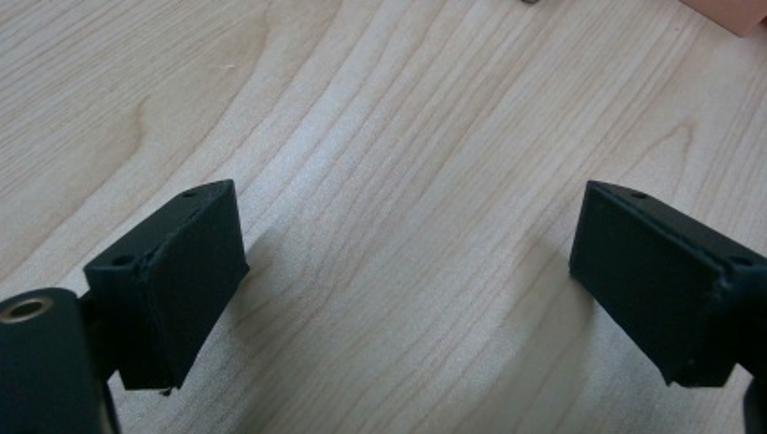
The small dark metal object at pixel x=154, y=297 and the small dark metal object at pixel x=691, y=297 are 8.9cm apart.
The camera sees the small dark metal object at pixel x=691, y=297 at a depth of 6.4cm.
